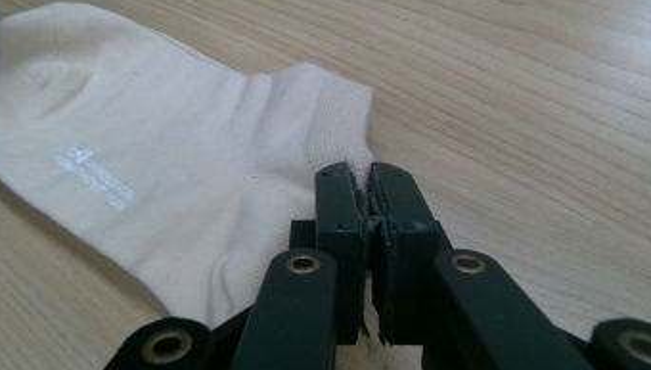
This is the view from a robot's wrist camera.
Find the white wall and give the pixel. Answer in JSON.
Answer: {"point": null}
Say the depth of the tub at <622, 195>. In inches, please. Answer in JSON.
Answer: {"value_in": null}
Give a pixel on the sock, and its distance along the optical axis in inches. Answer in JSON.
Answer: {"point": [140, 148], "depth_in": 5.8}
